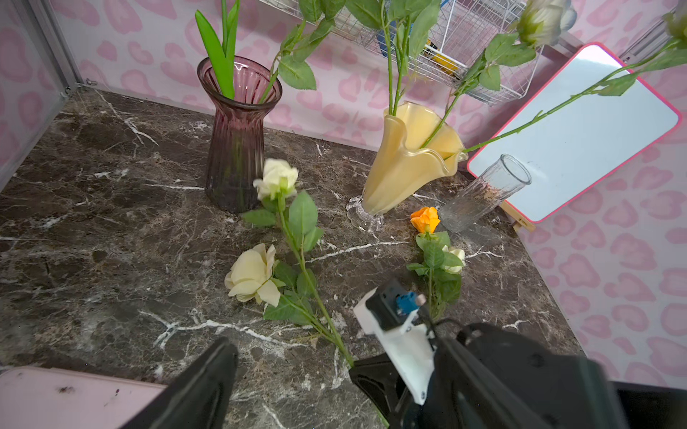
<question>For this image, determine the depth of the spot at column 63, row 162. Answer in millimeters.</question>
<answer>377 millimeters</answer>
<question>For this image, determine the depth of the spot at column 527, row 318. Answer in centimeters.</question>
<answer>56.6 centimeters</answer>
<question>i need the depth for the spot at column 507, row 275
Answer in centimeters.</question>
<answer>62.2 centimeters</answer>
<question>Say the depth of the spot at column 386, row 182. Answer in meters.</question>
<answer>0.416 meters</answer>
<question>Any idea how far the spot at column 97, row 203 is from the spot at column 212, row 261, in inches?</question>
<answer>7.4 inches</answer>
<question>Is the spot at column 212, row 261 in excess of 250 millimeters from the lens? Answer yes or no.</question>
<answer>yes</answer>
